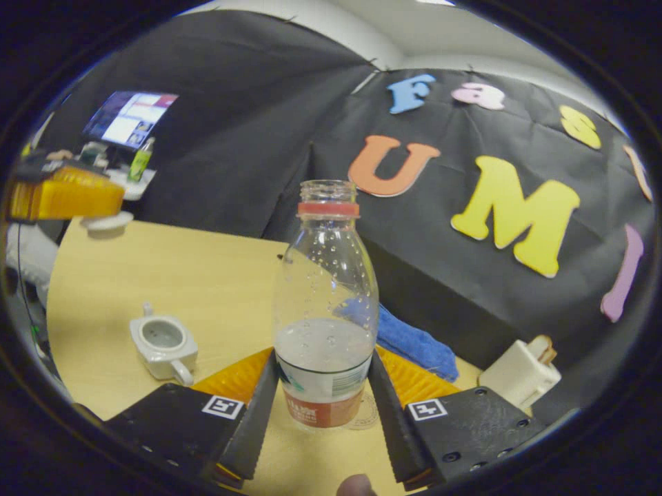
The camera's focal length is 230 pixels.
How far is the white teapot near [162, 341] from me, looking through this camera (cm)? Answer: 15.8 centimeters
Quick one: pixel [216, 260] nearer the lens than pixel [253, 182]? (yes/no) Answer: yes
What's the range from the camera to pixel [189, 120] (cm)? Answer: 91.5 centimeters
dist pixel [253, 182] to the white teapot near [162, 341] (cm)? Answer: 93.6 centimeters
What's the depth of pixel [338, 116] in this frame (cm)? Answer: 100.0 centimeters
